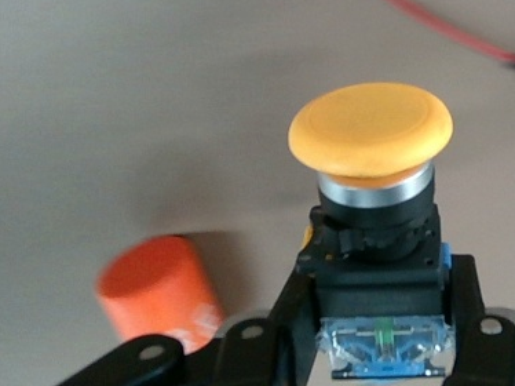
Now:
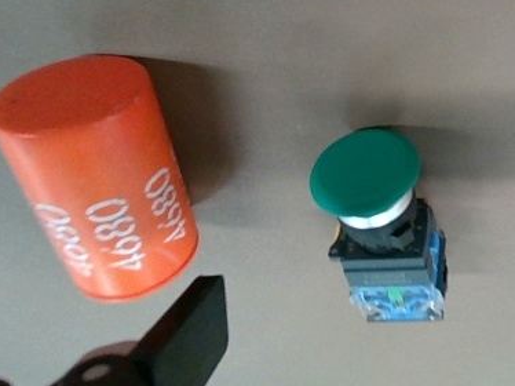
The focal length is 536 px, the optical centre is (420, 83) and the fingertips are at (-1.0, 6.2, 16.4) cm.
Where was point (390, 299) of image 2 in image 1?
[375, 341]
